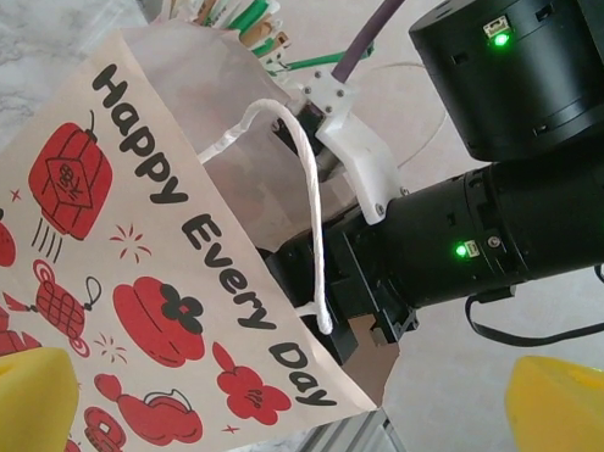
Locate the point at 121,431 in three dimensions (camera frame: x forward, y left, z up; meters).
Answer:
(0.294, 0.113, -0.129)

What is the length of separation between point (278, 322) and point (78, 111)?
13.2cm

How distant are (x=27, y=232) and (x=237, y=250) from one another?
0.130 m

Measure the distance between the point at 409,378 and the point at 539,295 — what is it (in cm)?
22.3

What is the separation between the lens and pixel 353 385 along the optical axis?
0.218 meters

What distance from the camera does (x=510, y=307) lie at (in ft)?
2.036

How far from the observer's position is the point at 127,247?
0.232 metres

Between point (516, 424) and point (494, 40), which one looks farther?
point (494, 40)

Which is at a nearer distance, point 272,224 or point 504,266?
point 504,266

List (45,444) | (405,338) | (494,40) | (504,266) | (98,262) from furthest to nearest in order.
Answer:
(405,338)
(98,262)
(504,266)
(494,40)
(45,444)

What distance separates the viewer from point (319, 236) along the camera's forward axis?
205 millimetres

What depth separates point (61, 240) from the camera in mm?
248

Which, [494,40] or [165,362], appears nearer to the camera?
[494,40]

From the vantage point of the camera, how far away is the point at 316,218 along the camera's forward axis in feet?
0.666

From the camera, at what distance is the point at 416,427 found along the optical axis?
0.719 meters

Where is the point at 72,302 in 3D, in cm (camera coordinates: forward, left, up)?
(26.3, 12.9, -4.3)

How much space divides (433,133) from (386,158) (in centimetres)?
40.1

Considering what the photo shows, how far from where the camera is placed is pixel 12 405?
0.074 metres

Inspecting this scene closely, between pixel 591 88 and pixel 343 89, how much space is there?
0.097 m

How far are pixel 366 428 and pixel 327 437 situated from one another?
0.099m

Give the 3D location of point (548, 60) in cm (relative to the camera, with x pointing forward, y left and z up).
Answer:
(16.3, -8.3, 5.6)

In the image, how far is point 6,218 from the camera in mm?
258

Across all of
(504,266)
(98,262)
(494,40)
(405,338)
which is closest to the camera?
(494,40)
